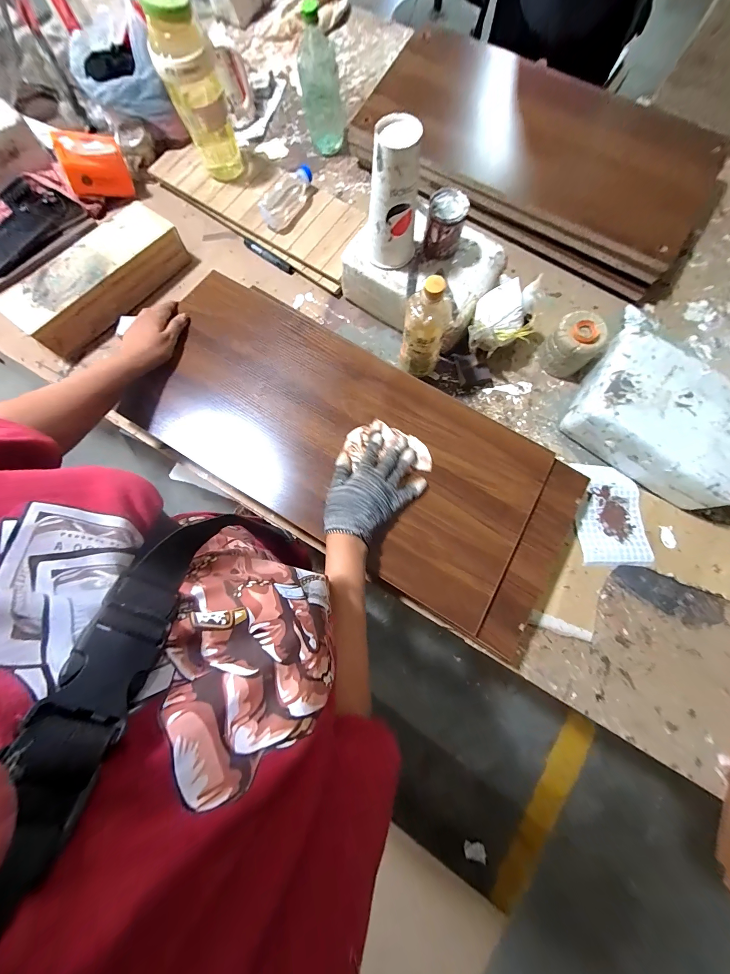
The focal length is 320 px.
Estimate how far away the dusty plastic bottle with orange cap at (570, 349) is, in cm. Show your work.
Edges: (600, 317), (545, 372)
Actual size across the view ≈ 14.8 cm
Apparent size = √((600 − 545)² + (372 − 317)²) = 78 px
Distance = focal length × actual size ÷ apparent size = 320 × 14.8 ÷ 78 = 60.7 cm
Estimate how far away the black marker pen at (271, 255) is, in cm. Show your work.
Edges: (243, 240), (295, 272)
Actual size across the view ≈ 13.4 cm
Apparent size = √((295 − 243)² + (272 − 240)²) = 61 px
Distance = focal length × actual size ÷ apparent size = 320 × 13.4 ÷ 61 = 70.3 cm
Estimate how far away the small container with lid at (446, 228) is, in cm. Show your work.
Edges: (452, 188), (440, 260)
Actual size across the view ≈ 12.5 cm
Apparent size = √((452 − 440)² + (260 − 188)²) = 73 px
Distance = focal length × actual size ÷ apparent size = 320 × 12.5 ÷ 73 = 54.8 cm
